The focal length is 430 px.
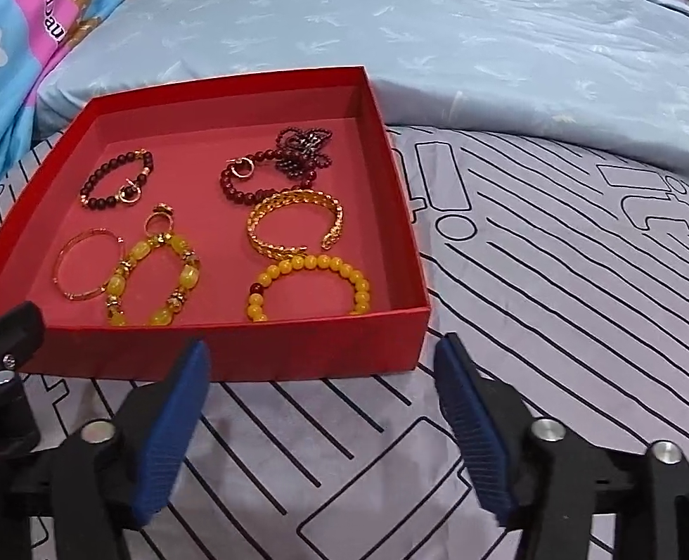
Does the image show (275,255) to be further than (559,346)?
Yes

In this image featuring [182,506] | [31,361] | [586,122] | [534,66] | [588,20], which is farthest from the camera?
[588,20]

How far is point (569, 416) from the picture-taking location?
0.601ft

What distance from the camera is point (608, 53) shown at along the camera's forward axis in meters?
0.407

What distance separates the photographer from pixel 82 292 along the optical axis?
0.235 m

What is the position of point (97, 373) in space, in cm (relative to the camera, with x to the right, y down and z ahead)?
(-12.4, 5.1, 19.3)

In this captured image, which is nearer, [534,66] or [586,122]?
[586,122]

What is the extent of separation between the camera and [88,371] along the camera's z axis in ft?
0.627

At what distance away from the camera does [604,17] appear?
52.3cm

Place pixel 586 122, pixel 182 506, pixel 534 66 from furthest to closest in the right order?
pixel 534 66, pixel 586 122, pixel 182 506

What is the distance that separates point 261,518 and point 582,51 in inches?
20.83

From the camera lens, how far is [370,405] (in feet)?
0.638

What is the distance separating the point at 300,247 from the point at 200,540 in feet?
0.540

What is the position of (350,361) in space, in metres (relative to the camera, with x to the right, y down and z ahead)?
(0.003, 0.036, 0.189)

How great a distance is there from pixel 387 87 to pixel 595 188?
0.609 ft

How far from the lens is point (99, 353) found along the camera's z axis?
6.91 inches

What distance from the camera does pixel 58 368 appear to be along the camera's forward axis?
0.621ft

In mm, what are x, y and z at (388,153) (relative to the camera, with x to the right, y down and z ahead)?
(25, -71, 239)

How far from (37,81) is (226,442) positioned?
45.8 cm

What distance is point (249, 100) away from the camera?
33.0 centimetres

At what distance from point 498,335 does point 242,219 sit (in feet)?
0.562

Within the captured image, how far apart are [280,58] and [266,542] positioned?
376 millimetres

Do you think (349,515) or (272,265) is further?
(272,265)
